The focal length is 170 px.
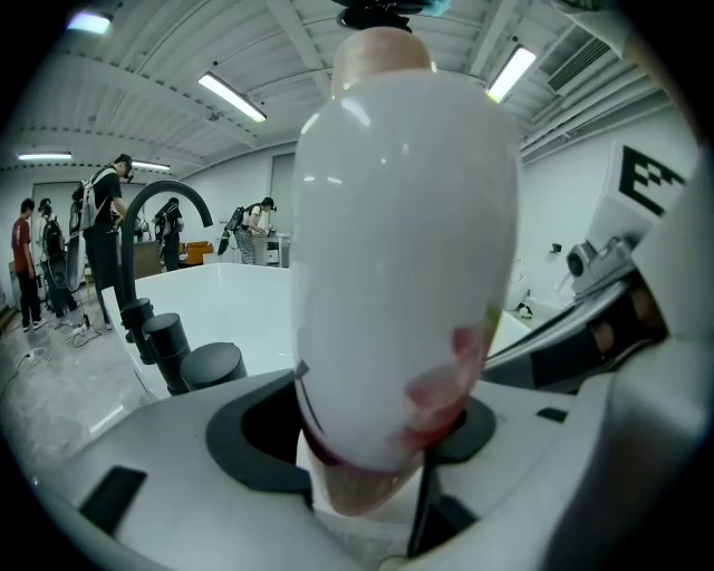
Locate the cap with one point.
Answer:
(382, 50)

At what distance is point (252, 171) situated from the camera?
10.503 feet

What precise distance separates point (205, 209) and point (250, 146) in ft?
13.927

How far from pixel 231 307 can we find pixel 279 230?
307.1 centimetres

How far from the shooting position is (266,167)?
315.6 cm

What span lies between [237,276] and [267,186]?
3460 millimetres

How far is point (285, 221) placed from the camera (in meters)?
3.437

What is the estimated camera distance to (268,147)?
3.029m

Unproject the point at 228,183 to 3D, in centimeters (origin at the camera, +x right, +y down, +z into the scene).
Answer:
(-328.3, -262.7, 332.4)

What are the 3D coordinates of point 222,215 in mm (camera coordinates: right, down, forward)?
(-3464, -1814, 3527)

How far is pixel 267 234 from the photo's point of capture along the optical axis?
2960 mm

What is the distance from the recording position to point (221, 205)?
3.468 meters

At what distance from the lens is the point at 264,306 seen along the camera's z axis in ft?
2.904

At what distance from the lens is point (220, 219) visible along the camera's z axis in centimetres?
355.2

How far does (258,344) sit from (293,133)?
397.0 cm

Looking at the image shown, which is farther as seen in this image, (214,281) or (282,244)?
(282,244)
